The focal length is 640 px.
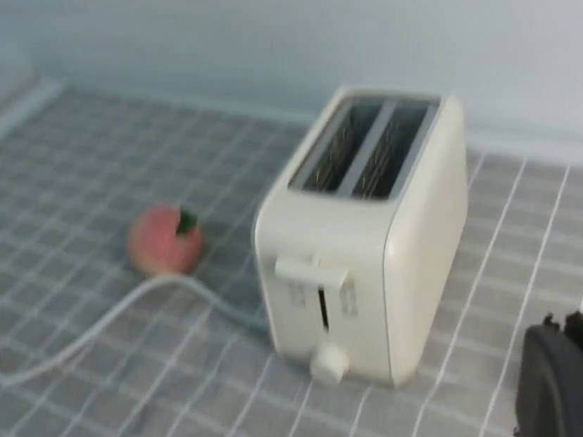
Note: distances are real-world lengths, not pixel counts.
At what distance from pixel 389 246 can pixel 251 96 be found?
0.57 m

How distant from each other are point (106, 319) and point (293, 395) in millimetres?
236

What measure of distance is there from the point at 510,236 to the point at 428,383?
205 millimetres

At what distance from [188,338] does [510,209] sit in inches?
14.71

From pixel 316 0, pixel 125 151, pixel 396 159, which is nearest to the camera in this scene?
pixel 396 159

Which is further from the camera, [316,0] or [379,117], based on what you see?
[316,0]

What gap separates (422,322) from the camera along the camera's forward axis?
0.52 meters

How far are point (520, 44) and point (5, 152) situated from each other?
0.79 m

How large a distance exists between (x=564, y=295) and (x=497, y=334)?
7.9 cm

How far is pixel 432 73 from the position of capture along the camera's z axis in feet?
2.54

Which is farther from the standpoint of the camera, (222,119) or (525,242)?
(222,119)

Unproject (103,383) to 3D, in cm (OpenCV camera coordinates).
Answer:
(-18.0, 15.9, 62.3)

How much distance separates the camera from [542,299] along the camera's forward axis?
597mm

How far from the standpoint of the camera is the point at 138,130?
1.01 m

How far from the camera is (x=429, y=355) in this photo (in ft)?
1.88

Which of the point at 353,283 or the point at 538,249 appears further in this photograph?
the point at 538,249

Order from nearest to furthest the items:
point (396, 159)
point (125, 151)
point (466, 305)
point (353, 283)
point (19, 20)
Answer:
point (353, 283), point (396, 159), point (466, 305), point (125, 151), point (19, 20)

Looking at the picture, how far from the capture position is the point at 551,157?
749 millimetres

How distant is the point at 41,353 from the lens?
672 millimetres

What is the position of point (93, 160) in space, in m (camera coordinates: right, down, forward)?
(-0.294, -0.086, 0.959)

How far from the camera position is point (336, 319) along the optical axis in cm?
50.3

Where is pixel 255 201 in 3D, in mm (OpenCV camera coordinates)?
(-45, -21, 802)

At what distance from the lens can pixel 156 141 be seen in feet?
3.18
